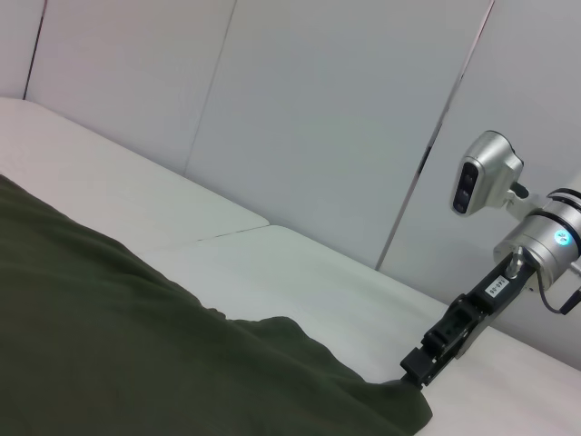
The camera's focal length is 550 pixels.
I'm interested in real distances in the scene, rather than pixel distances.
The segment joining the point at (x=444, y=408) and the point at (x=232, y=418) has a length of 21.5 cm.
Of the point at (x=444, y=408) and the point at (x=141, y=62), the more remote from the camera is the point at (x=141, y=62).
Of the two, the point at (x=301, y=202) and the point at (x=232, y=418), the one nearest the camera is the point at (x=232, y=418).
